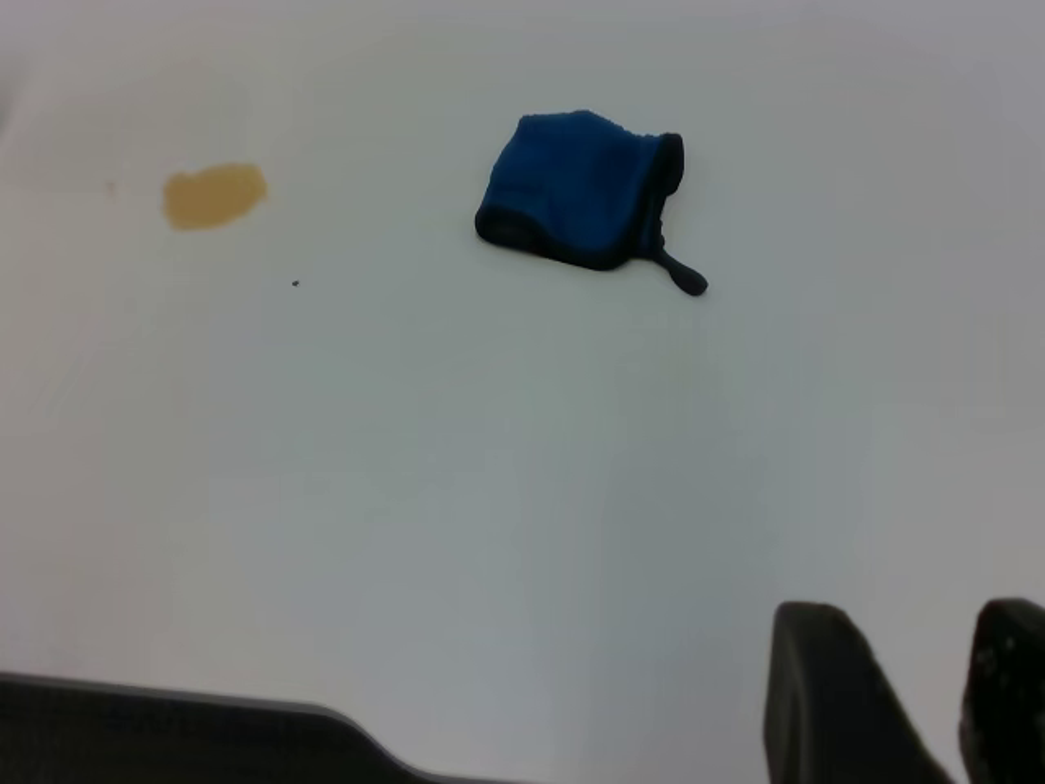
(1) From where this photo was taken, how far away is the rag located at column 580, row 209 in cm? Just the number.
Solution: 61.7
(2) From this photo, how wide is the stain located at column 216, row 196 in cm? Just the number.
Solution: 6.5
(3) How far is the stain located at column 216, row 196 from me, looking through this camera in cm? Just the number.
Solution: 63.8
